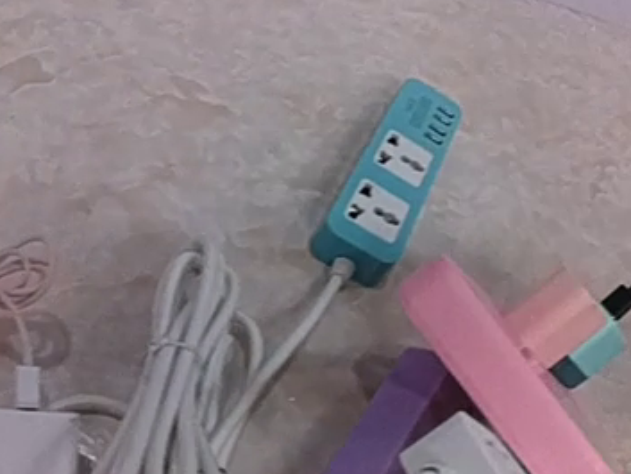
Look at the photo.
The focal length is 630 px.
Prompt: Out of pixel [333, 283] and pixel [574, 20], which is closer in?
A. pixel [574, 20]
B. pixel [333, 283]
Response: B

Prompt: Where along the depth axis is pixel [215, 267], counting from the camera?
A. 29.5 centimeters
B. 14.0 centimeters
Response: A

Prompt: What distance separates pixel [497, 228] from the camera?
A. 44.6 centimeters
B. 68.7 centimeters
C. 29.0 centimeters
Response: A

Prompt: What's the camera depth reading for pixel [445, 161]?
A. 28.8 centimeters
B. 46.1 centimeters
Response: B

